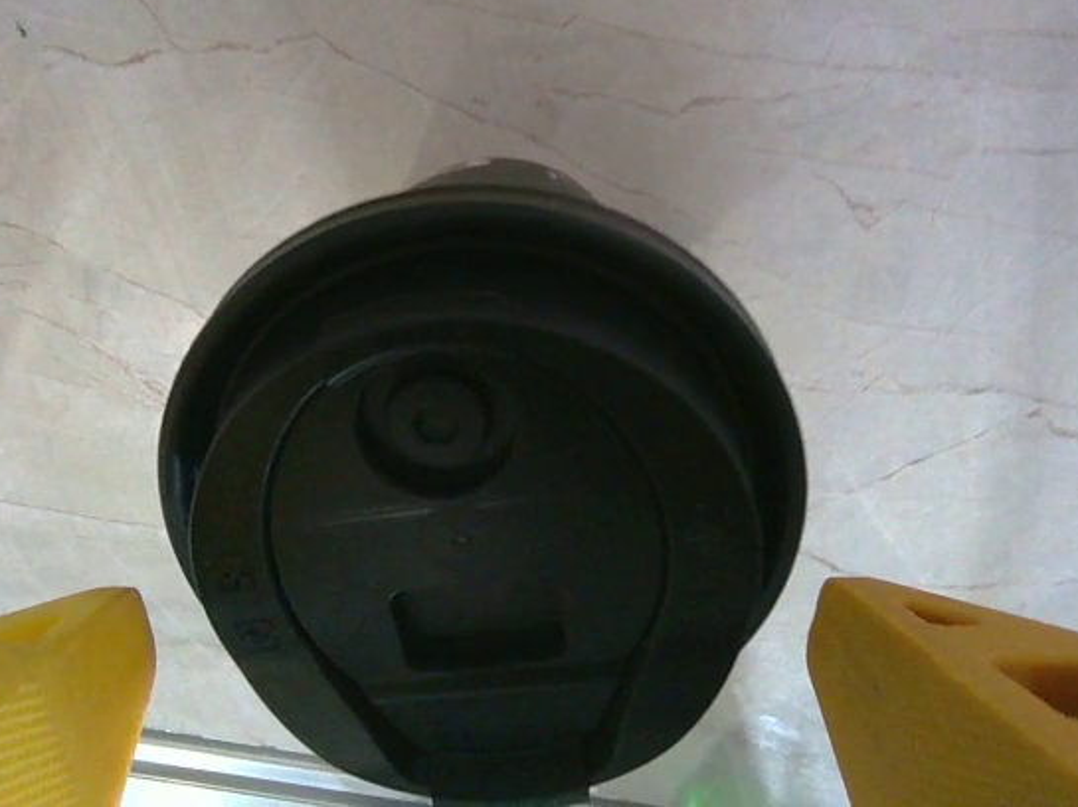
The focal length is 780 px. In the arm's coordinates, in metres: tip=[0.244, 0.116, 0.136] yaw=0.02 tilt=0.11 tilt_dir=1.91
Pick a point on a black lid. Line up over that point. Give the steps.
Black lid: pixel (481, 469)
Where the gripper would land: (478, 602)
Error right in the image ≈ 0.000 m
Error up in the image ≈ 0.019 m
Image right, in the arm's axes = (cos(yaw), sin(yaw)) = (cos(0.02), sin(0.02)) = (1.000, 0.020)
Image up, in the arm's axes = (-sin(yaw), cos(yaw)) = (-0.020, 1.000)
Move = error right * image right + error up * image up = 0.000 * (1.000, 0.020) + 0.019 * (-0.020, 1.000) = (0.000, 0.019) m
Target = tip + move = (0.244, 0.116) + (0.000, 0.019) = (0.244, 0.135) m
Distance to move = sqrt(0.000^2 + 0.019^2) = 0.019 m
Lined up before the move (within 0.02 m)? 0.019 < 0.02, so yes
